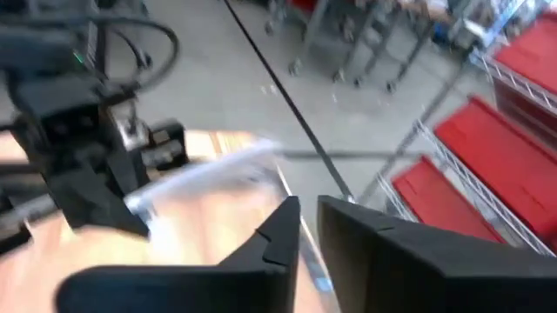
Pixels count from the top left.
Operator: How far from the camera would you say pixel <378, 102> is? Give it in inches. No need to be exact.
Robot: About 127 in
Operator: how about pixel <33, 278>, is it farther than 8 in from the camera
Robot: Yes
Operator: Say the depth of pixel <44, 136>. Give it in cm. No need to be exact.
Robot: About 22 cm
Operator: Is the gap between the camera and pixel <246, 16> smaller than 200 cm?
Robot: No
